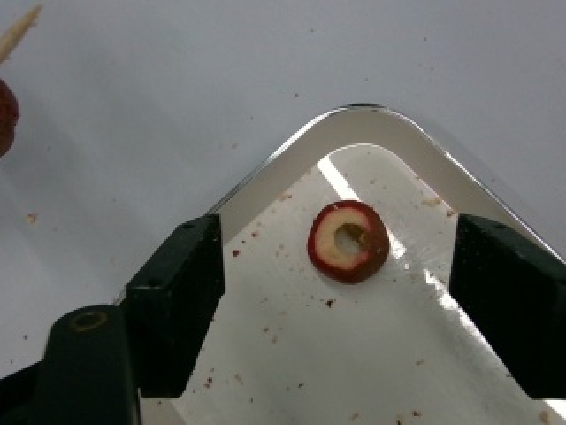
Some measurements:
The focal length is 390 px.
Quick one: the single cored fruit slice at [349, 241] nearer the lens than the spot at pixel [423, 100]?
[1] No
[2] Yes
[2]

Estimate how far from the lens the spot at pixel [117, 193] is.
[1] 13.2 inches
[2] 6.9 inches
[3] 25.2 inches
[2]

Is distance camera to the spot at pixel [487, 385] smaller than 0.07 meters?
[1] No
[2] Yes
[1]

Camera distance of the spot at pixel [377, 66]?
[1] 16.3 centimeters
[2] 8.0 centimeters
[1]

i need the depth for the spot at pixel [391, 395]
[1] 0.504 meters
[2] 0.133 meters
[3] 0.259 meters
[2]

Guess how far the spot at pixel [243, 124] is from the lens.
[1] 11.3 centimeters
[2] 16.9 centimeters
[2]

